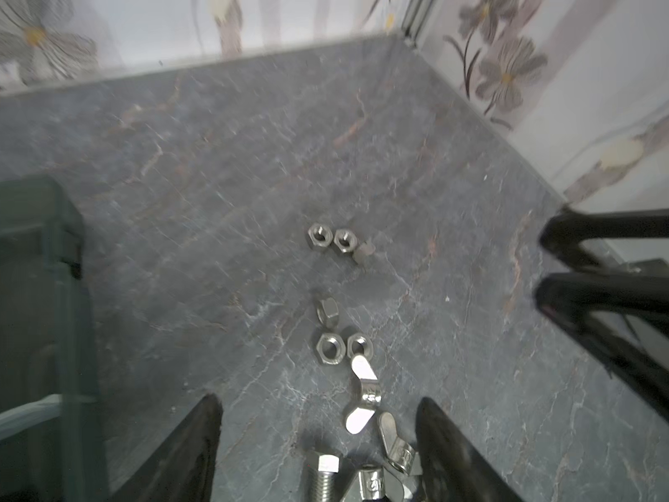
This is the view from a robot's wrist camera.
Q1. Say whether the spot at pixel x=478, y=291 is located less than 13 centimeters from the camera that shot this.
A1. No.

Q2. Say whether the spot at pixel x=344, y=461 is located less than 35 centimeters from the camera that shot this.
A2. Yes.

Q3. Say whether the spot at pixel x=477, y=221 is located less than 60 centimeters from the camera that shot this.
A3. Yes.

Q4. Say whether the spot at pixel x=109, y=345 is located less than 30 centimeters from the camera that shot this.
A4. Yes.

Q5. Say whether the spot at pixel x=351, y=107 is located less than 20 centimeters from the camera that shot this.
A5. No.

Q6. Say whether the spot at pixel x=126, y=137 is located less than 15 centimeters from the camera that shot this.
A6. No.

